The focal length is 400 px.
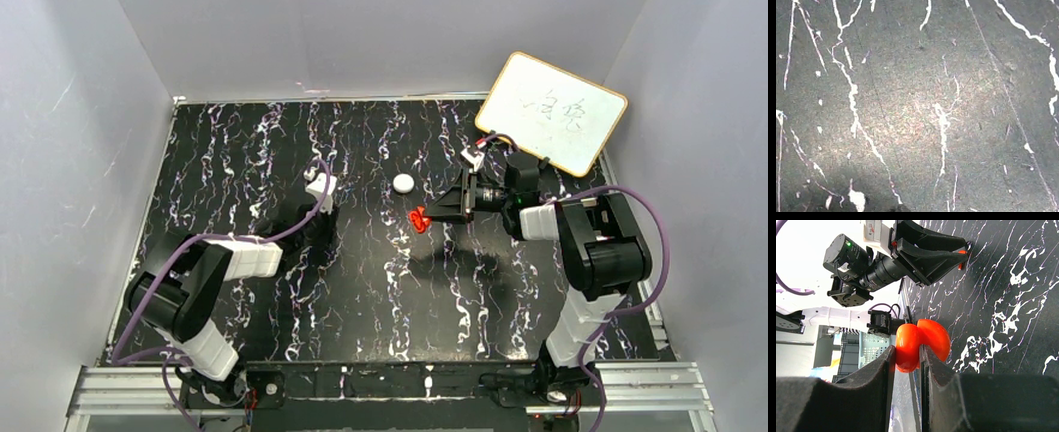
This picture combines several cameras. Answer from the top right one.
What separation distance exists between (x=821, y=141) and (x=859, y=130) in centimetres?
1.5

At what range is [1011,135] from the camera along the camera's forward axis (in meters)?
0.16

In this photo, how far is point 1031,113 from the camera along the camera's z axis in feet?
0.54

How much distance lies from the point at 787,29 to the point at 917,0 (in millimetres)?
52

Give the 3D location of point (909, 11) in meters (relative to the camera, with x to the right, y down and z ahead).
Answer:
(-0.004, -0.037, 0.165)

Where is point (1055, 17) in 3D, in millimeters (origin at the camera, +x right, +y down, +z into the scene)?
(54, -34, 175)

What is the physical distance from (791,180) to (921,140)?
0.05 metres

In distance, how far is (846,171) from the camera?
0.15 meters

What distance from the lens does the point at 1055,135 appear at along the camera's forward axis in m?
0.17

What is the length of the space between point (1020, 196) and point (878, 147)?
58 mm

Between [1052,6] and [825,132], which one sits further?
[1052,6]

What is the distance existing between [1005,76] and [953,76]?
0.02 metres

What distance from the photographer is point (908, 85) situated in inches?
6.27

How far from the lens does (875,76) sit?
0.16m

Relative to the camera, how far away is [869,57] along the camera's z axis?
159 mm

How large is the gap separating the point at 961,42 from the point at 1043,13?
36 millimetres

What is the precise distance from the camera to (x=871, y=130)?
153mm

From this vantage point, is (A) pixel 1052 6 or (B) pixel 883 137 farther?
(A) pixel 1052 6

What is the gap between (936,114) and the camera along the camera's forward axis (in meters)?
0.16

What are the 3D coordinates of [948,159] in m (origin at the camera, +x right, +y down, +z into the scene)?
(0.012, 0.021, 0.156)
